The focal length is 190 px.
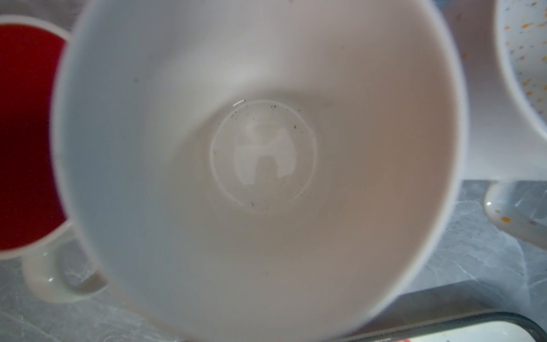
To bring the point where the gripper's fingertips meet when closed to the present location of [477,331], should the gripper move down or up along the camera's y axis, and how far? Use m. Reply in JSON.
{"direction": "down", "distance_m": 0.068}

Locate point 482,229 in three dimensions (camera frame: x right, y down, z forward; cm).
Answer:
(18.5, 5.0, 16.4)

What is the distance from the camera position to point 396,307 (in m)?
0.160

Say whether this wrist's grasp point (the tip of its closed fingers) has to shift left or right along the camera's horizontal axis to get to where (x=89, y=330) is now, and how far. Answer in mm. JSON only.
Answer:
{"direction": "left", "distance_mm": 144}

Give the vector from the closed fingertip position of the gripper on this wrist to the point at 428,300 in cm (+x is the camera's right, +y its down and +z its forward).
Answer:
(13.7, 5.3, 6.6)

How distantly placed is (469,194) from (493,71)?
15.4 centimetres

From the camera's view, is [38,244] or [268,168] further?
[268,168]

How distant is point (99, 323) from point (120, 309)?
1.9 cm

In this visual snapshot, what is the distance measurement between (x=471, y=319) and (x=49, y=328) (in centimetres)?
33.2

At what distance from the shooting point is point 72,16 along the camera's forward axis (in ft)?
0.553

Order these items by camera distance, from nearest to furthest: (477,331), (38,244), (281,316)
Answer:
(281,316), (38,244), (477,331)

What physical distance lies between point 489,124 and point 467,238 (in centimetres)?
14.9

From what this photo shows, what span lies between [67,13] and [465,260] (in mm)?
399

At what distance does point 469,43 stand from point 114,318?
0.875 ft

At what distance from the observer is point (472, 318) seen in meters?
0.146

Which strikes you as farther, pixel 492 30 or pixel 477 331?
pixel 477 331

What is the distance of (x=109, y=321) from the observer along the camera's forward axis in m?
0.157

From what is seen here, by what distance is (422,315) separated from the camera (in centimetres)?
16.0

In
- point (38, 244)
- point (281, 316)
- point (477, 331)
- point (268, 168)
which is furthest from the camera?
point (477, 331)

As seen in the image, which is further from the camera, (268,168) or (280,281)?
(268,168)

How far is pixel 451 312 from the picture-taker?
0.526 feet

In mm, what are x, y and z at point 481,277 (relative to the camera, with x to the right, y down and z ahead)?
(182, 87, 162)

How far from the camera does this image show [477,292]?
16.1 cm

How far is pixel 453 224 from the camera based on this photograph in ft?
0.538

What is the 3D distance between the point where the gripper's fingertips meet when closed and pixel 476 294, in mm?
196

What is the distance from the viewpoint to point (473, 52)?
67 mm

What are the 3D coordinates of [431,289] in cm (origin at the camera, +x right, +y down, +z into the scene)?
(13.9, 9.6, 16.1)
